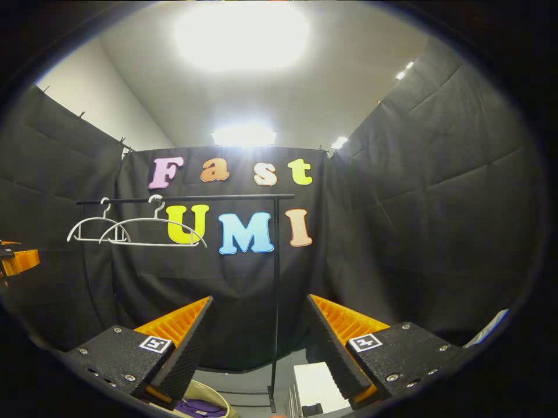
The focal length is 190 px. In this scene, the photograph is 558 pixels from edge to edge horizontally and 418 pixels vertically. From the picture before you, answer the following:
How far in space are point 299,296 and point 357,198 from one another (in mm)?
787

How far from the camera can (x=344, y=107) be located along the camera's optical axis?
236.5cm

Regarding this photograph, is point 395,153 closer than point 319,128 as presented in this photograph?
Yes

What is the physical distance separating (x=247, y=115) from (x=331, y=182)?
2.113m

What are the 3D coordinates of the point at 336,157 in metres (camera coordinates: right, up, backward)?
(0.428, 0.429, -1.288)

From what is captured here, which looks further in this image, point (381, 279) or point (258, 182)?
point (258, 182)

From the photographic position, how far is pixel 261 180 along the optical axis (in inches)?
53.03

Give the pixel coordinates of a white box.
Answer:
[319,386]

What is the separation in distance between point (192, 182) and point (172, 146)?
8.721 ft

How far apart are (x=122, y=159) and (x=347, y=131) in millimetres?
3434

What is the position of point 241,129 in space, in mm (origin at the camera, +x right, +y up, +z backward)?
(-619, 1576, -2913)

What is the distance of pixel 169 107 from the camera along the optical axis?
2050 millimetres

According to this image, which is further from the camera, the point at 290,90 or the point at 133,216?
the point at 290,90

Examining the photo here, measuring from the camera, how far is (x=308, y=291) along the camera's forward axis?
3.676 feet

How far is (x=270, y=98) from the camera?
2226 mm

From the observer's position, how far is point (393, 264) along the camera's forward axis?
2.098 feet

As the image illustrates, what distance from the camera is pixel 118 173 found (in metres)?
1.117

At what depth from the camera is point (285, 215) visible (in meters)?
1.246
